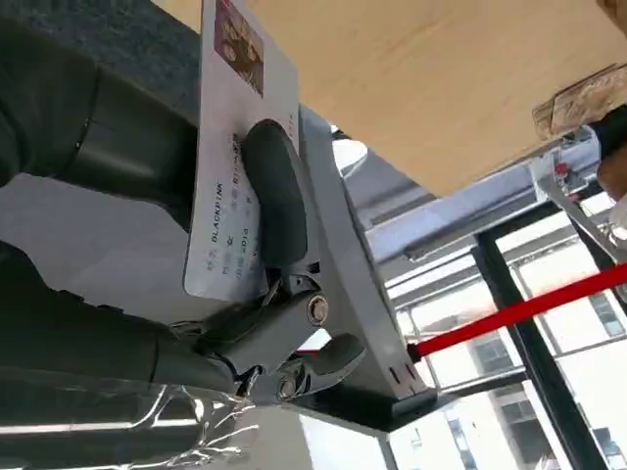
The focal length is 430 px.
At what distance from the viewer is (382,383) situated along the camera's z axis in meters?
1.01

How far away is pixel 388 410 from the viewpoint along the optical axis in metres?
0.97

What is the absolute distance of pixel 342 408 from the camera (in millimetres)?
981

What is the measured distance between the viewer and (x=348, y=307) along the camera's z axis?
107.0 cm
